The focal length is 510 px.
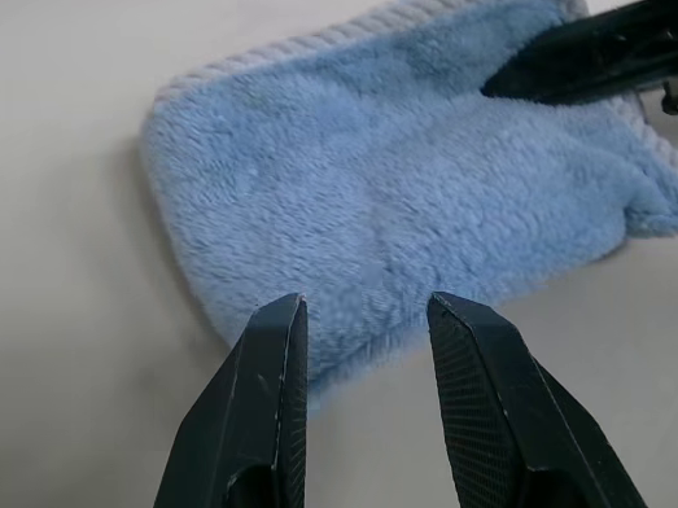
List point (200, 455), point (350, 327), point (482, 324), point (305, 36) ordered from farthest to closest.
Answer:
point (305, 36) → point (350, 327) → point (482, 324) → point (200, 455)

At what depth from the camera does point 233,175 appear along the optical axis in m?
0.151

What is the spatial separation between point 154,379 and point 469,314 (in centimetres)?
8.9

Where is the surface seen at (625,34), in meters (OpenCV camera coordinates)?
(0.098, -0.076, 0.180)

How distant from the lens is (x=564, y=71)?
0.185 m

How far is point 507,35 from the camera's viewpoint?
188mm

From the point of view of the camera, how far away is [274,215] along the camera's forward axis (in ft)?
0.469

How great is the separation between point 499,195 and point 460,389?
82mm

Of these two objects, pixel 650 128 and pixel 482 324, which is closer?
pixel 482 324

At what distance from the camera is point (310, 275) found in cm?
13.0

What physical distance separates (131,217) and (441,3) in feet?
0.431

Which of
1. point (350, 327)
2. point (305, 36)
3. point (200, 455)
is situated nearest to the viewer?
point (200, 455)

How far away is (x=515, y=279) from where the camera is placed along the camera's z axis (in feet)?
0.462

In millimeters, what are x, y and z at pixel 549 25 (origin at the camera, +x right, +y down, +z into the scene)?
(76, -83, 189)

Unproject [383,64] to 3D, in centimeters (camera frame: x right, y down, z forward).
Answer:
(1.5, -6.6, 17.9)

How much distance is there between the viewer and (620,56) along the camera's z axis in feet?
0.594

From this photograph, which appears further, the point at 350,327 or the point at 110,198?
the point at 110,198

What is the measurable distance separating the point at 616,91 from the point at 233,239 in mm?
145

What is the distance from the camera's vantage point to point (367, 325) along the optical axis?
124 mm

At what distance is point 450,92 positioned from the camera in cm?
19.0

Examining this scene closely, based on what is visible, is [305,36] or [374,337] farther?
[305,36]

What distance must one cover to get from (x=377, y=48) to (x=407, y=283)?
92 mm

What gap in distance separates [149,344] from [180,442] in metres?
0.086
